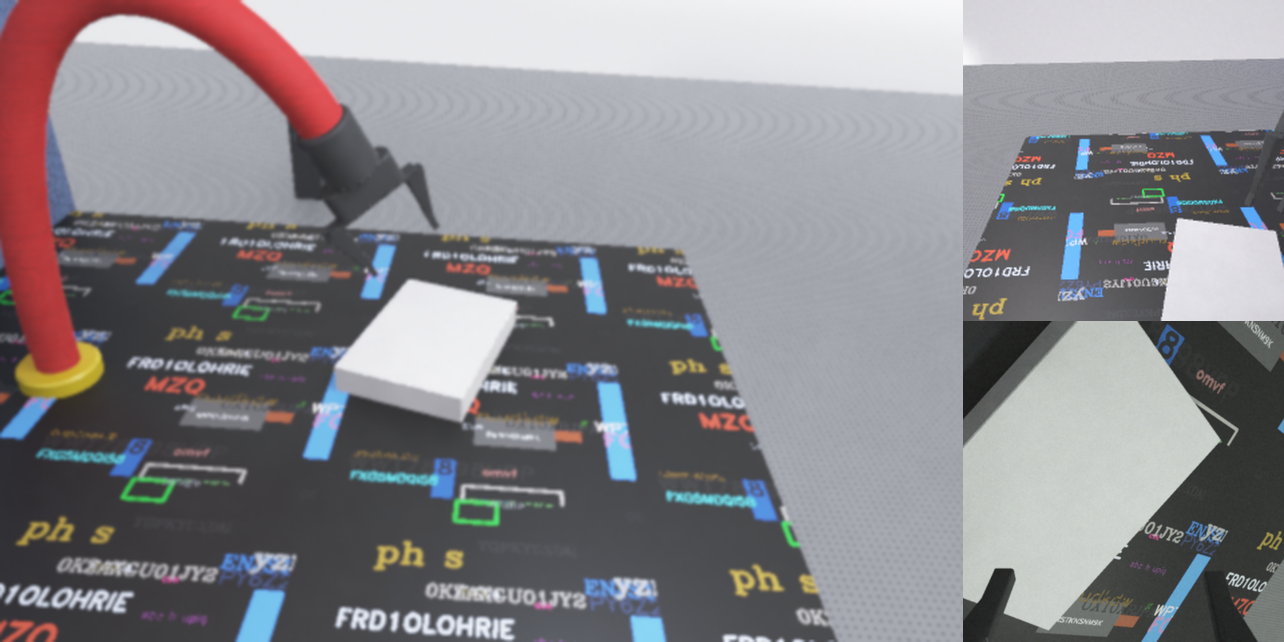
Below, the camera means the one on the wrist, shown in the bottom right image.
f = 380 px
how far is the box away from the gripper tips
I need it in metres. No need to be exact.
Around 0.11 metres.
